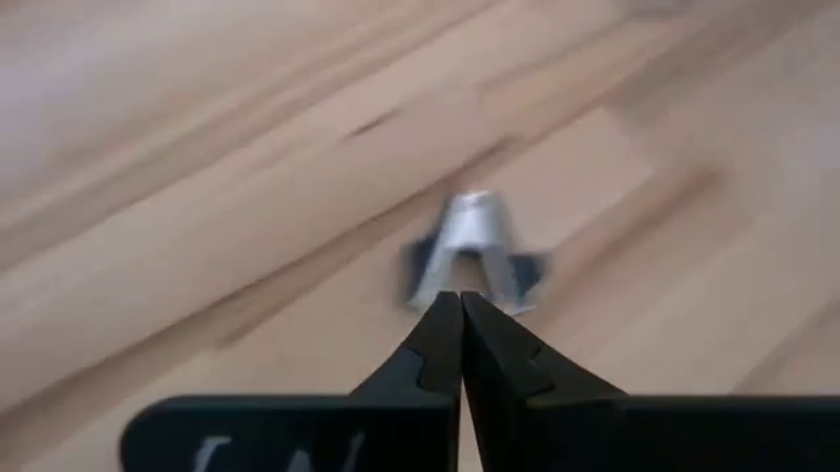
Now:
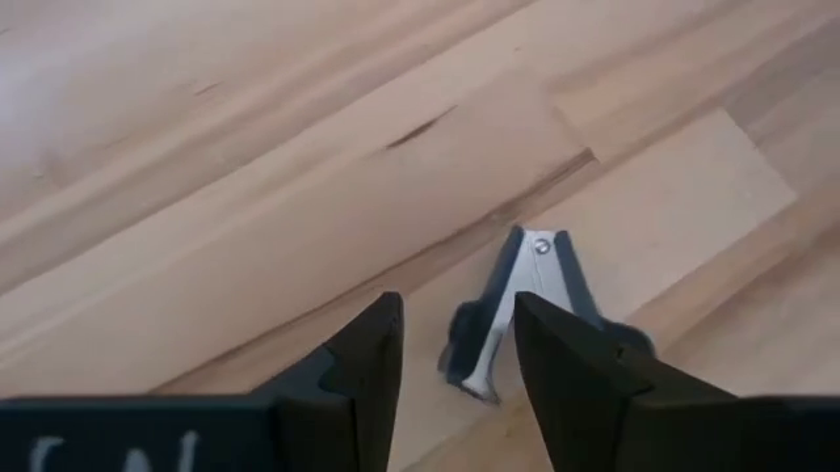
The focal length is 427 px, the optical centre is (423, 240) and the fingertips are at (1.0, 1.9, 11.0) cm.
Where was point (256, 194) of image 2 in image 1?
[243, 175]
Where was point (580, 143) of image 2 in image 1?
[499, 132]
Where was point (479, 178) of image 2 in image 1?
[424, 158]
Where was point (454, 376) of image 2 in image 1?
[400, 301]
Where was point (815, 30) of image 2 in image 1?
[669, 49]
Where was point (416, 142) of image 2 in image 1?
[375, 132]
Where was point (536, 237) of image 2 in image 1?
[470, 196]
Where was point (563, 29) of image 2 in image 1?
[484, 47]
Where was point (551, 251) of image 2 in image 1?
[485, 204]
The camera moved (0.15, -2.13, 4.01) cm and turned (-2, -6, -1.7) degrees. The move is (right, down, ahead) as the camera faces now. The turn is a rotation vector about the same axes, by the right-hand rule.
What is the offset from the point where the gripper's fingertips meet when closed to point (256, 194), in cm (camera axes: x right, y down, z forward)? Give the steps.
Same point in image 1: (243, 175)
Lens distortion: small
Without the rotation = (243, 175) rotated by (2, 6, 1.7) degrees = (295, 158)
Disparity in x = 295 − 256 = 39 px
Pixels from centre = 295 − 423 = -128 px
Depth = (focal length × move right − pixels from centre × move ahead) / disparity = (427 × 0.15 − (-128) × 4.01) / 39 = (64.05 − (-513.28)) / 39 = 577.33 / 39 = 14.8 cm
Right of the camera = (x − centre x) × depth / focal length = (256 − 423) × 14.8 / 427 = -5.8 cm
Down from the camera = (y − centre y) × depth / focal length = (194 − 240) × 14.8 / 427 = -1.6 cm
From the fingertips = (right, down, depth) − fingertips = (-5.8, -1.6, 14.8) − (1.0, 1.9, 11.0) = (-6.8, -3.5, 3.8) cm
Between the fingers? no
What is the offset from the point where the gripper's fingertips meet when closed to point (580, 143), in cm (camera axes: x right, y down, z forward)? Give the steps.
Same point in image 1: (499, 132)
Lens distortion: small
Without the rotation = (499, 132) rotated by (2, 6, 1.7) degrees = (551, 116)
Disparity in x = 551 − 580 = -29 px
Pixels from centre = 551 − 423 = 128 px
Depth = (focal length × move right − pixels from centre × move ahead) / disparity = (427 × 0.15 − 128 × 4.01) / (-29) = (64.05 − 513.28) / (-29) = -449.23 / (-29) = 15.5 cm
Right of the camera = (x − centre x) × depth / focal length = (580 − 423) × 15.5 / 427 = 5.7 cm
Down from the camera = (y − centre y) × depth / focal length = (143 − 240) × 15.5 / 427 = -3.5 cm
From the fingertips = (right, down, depth) − fingertips = (5.7, -3.5, 15.5) − (1.0, 1.9, 11.0) = (4.7, -5.4, 4.5) cm
Between the fingers? no
